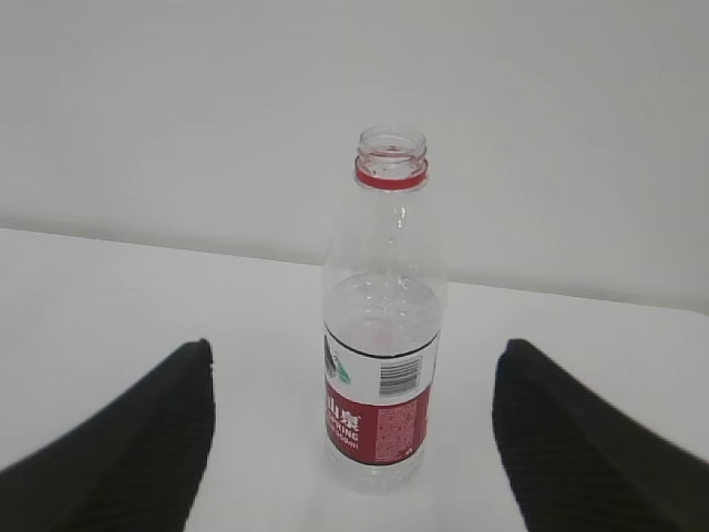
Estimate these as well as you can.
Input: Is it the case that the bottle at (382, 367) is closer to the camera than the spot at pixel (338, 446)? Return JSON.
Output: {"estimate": true}
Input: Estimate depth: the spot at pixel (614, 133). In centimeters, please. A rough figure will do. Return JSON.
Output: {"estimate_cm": 42}
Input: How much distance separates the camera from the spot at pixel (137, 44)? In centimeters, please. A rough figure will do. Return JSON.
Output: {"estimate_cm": 44}
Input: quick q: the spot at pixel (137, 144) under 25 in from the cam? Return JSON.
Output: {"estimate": true}
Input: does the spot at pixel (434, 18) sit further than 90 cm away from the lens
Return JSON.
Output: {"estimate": false}
